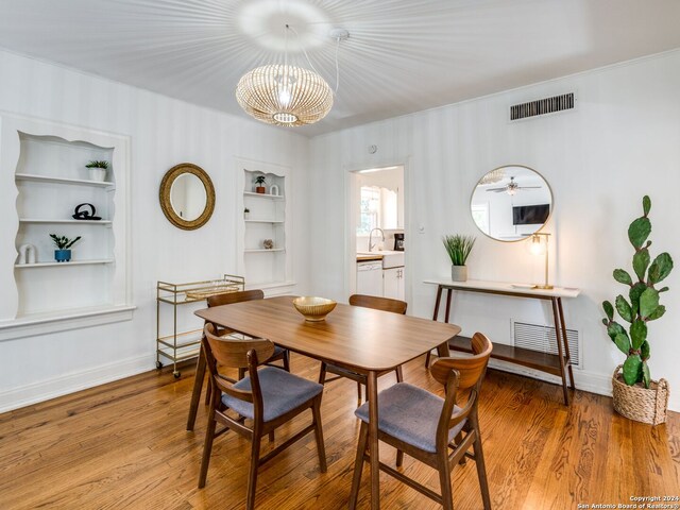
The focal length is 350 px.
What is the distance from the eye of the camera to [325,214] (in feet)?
15.0

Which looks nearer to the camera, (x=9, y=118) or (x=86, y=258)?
(x=9, y=118)

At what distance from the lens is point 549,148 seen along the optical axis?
9.81 ft

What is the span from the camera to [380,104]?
350 cm

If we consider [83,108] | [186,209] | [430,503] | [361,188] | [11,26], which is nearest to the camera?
[430,503]

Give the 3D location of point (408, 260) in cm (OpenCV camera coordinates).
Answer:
(74, 6, 382)

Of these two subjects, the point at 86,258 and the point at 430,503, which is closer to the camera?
the point at 430,503

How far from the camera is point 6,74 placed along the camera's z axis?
8.27 feet

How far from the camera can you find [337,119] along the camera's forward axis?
12.9 ft

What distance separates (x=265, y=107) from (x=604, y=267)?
277 centimetres

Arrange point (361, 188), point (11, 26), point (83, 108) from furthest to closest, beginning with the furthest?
point (361, 188) > point (83, 108) > point (11, 26)

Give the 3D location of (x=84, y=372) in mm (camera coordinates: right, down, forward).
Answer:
(-2095, 963, 2906)

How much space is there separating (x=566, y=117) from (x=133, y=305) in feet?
13.2

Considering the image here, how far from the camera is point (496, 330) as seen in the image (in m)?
3.30

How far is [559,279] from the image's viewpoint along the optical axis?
2957 mm

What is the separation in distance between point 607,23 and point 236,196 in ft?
11.0

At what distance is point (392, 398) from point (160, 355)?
256 cm

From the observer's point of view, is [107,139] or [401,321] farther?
[107,139]

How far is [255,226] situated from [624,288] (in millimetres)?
3632

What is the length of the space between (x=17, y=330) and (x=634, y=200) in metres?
4.65

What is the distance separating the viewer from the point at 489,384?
3045mm

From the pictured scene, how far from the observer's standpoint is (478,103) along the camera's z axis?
11.0 ft

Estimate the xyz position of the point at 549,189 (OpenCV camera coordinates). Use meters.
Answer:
(1.77, -0.55, 2.99)
